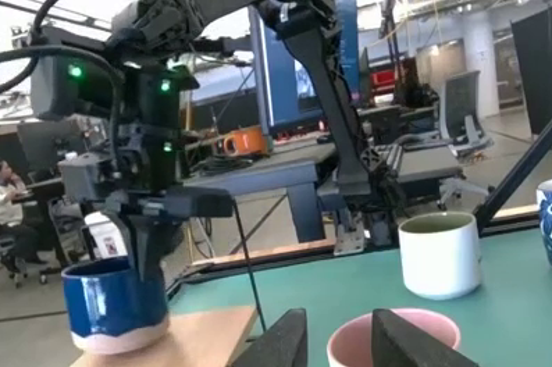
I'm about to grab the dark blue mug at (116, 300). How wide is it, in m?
0.106 m
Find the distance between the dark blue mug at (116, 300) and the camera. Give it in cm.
48.5 cm
